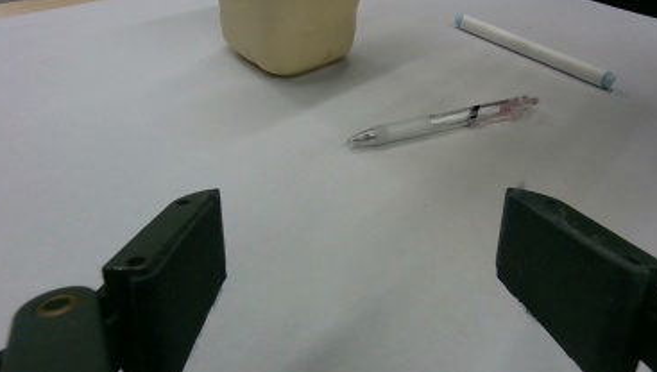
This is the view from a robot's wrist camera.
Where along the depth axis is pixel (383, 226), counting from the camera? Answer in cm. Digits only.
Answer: 19.0
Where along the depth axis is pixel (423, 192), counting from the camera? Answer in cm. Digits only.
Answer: 20.9
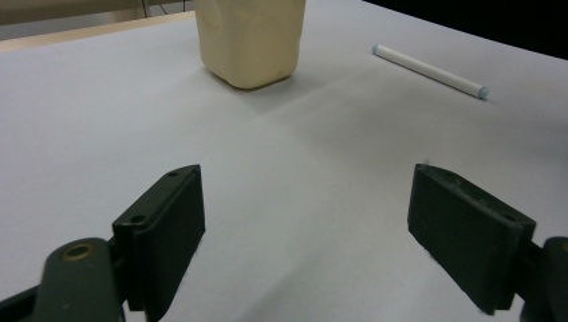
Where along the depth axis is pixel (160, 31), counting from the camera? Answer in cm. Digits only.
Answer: 38.8
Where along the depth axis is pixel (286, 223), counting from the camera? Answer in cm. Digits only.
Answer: 17.7
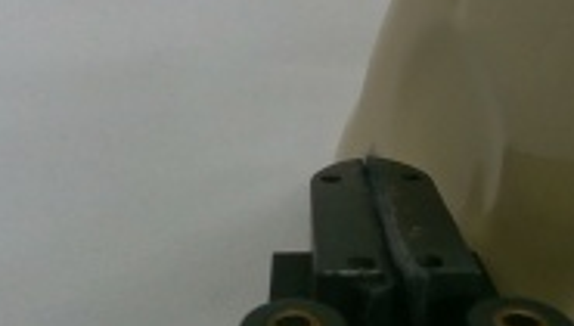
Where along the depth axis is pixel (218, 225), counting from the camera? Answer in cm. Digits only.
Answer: 15.9
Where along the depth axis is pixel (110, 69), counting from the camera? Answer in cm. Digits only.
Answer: 17.9
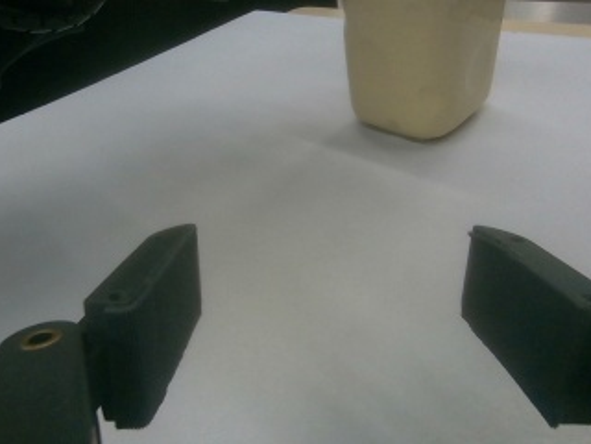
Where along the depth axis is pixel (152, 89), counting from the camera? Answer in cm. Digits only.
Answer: 44.8
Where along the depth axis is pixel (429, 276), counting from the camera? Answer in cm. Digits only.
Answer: 19.6
